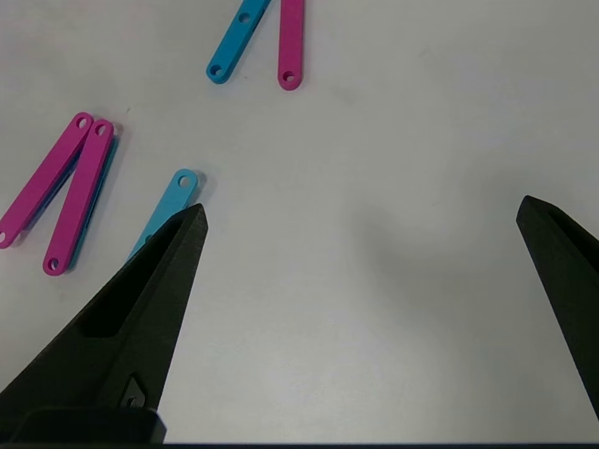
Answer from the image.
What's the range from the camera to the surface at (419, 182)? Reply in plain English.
Somewhere near 28cm.
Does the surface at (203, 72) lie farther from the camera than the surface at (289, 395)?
yes
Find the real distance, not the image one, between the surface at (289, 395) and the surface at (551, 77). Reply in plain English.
That's roughly 29cm.
